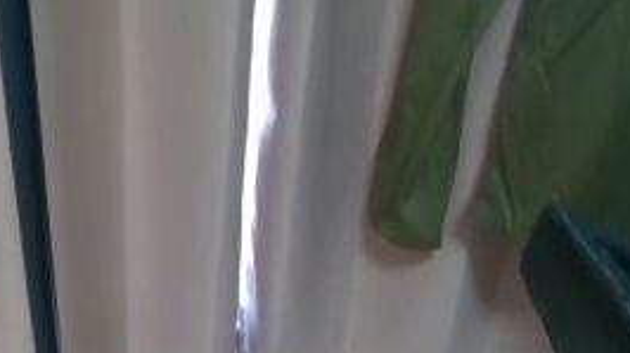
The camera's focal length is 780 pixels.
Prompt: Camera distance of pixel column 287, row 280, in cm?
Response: Roughly 82.9 cm from the viewpoint.

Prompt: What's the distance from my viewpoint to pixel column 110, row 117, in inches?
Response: 30.5 in.

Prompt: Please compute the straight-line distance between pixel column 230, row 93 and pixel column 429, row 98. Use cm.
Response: approx 17.7 cm

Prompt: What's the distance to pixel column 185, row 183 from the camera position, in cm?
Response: Roughly 77.3 cm.

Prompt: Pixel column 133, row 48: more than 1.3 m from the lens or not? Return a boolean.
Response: False

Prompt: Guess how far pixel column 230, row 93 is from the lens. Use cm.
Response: Close to 71.0 cm.

